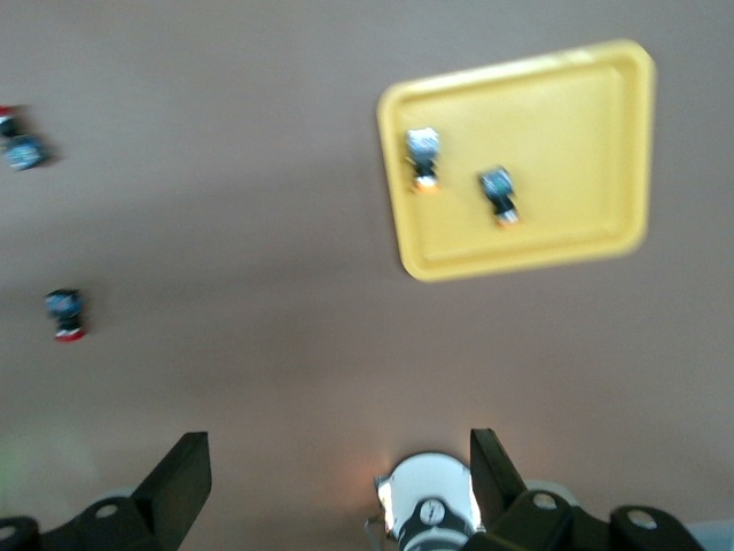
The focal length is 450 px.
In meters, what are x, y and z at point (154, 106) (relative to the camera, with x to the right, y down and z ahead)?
(-0.288, -0.228, 0.588)

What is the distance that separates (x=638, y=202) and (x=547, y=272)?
0.490ft

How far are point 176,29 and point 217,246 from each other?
286mm

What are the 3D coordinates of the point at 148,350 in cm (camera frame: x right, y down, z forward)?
(-36.4, 12.1, 72.7)

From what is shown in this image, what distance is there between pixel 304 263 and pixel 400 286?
148mm

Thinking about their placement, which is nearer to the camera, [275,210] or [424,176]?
[424,176]

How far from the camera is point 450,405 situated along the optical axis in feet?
2.449

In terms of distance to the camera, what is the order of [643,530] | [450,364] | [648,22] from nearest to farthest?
[643,530]
[648,22]
[450,364]

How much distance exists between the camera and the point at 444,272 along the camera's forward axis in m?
0.634

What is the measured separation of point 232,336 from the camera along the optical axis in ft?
2.335

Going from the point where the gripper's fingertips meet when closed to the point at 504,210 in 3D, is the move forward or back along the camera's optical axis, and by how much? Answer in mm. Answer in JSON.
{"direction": "forward", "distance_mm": 434}

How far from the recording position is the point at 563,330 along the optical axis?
68.8 cm

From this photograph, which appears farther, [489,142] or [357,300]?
[357,300]

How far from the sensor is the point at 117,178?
2.048 ft

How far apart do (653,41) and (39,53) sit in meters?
0.776

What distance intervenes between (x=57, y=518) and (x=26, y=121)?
76.2cm

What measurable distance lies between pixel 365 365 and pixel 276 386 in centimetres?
15.4

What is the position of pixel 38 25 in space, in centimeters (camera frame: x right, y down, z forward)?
(-41.9, -31.8, 55.8)

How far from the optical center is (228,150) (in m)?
0.606

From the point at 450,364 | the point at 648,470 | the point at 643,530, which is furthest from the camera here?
the point at 648,470

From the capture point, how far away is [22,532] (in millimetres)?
96

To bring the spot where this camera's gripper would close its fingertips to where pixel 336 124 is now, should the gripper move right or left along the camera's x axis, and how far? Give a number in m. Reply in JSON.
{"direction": "left", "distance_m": 0.033}

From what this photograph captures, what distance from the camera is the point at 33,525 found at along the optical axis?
10.3 centimetres

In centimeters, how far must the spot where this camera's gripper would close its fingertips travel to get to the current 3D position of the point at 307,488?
74.8

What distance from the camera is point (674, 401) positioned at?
0.728 m

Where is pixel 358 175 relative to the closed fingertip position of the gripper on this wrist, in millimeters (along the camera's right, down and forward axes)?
(-5, -201, 449)
